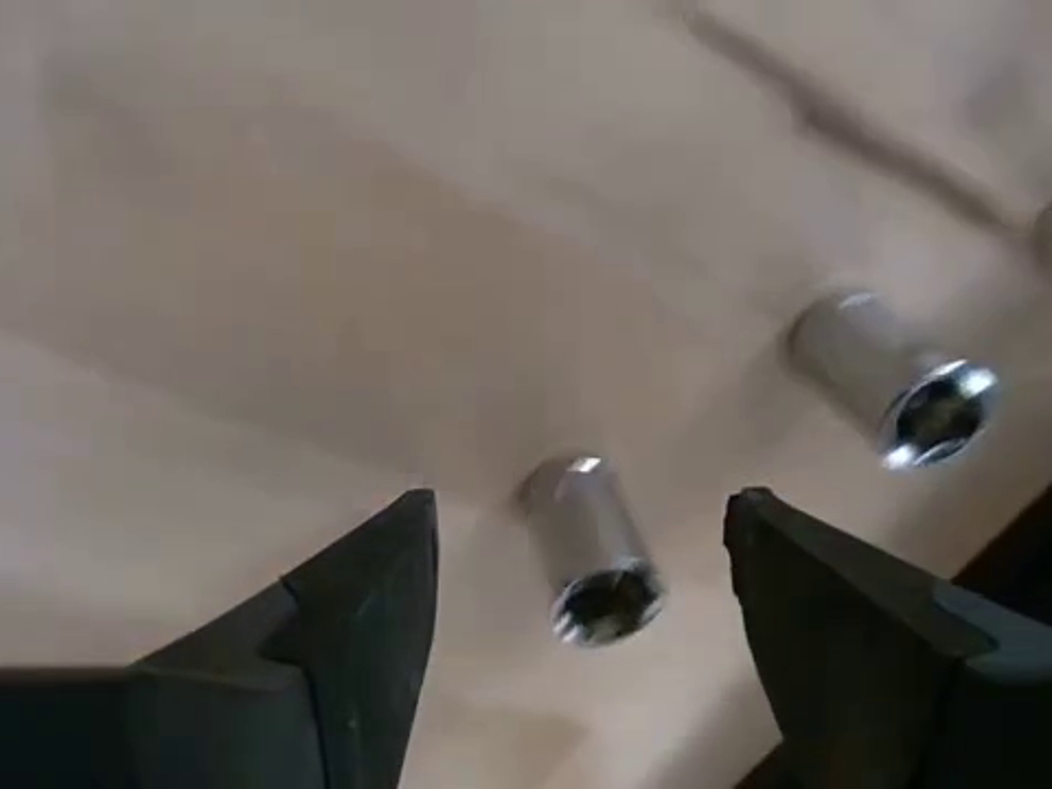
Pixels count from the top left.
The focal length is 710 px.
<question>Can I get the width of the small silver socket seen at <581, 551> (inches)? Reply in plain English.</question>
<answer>0.6 inches wide.</answer>
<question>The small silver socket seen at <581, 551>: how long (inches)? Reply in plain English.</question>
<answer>Roughly 1.2 inches.</answer>
